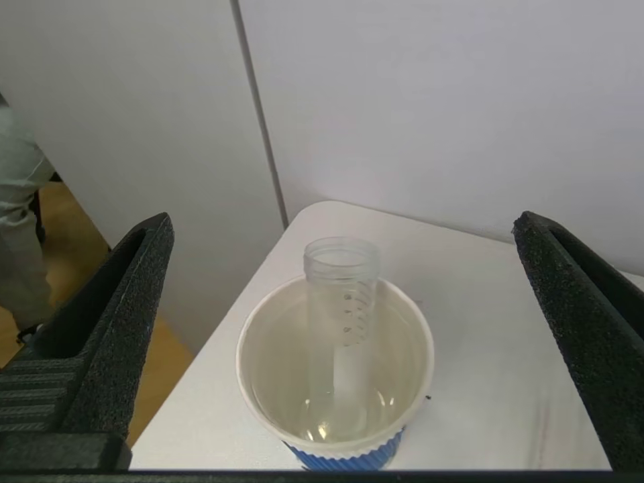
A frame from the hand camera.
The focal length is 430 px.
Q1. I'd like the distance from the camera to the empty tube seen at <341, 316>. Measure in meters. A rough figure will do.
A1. 0.20 m.

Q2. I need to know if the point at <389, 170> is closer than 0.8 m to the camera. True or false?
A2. True.

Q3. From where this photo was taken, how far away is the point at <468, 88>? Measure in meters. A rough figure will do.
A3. 0.26 m.

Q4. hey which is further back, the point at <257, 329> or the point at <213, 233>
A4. The point at <213, 233>.

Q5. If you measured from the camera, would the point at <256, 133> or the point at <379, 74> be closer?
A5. The point at <379, 74>.

